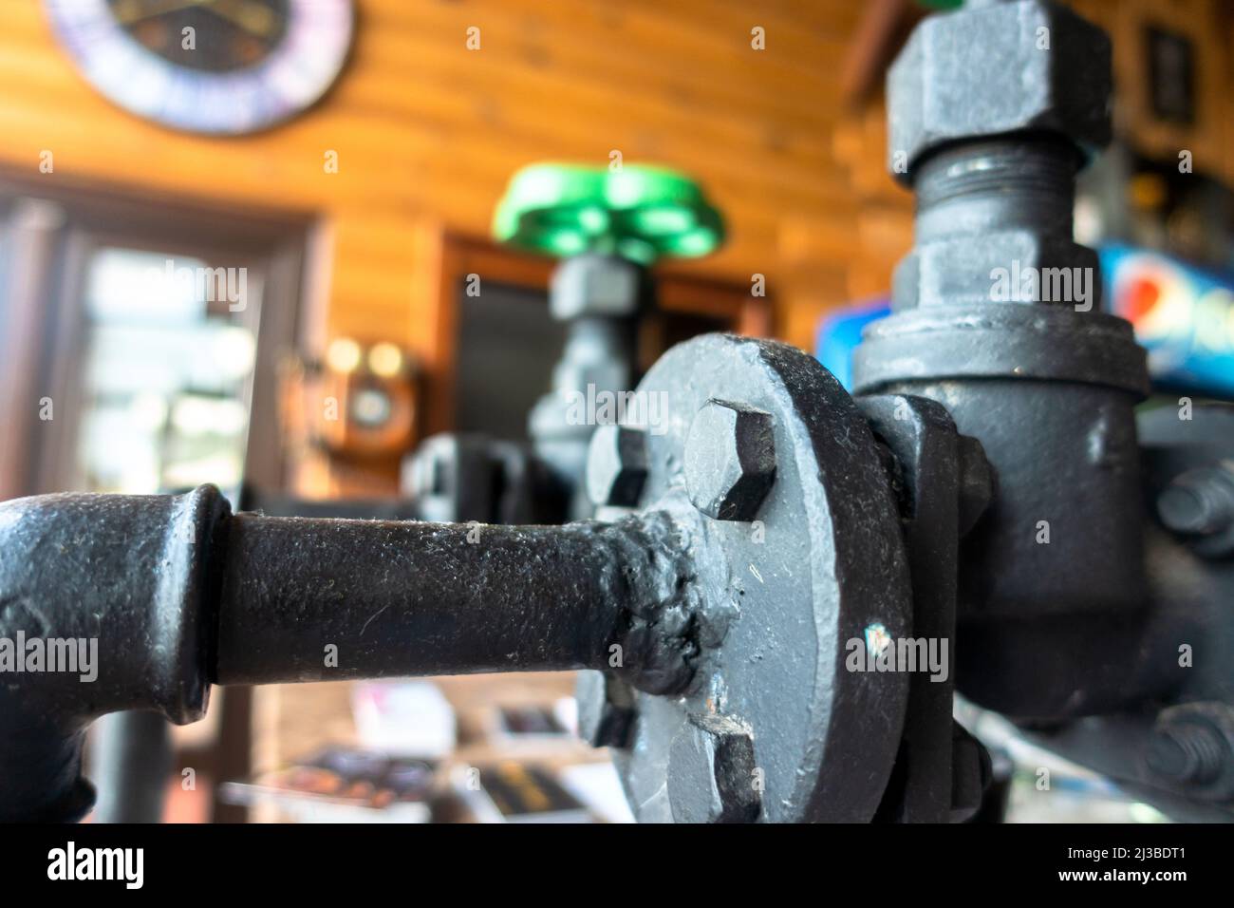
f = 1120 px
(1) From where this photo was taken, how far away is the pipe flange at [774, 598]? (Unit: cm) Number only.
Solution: 22.7
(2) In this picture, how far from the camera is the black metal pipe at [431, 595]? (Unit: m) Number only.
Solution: 0.234
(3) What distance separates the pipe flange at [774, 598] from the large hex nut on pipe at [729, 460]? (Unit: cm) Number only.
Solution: 2.9
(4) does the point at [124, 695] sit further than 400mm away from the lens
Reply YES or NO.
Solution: NO
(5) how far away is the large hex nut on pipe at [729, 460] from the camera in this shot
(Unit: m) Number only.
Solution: 0.228
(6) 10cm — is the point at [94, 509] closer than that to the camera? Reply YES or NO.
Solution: NO
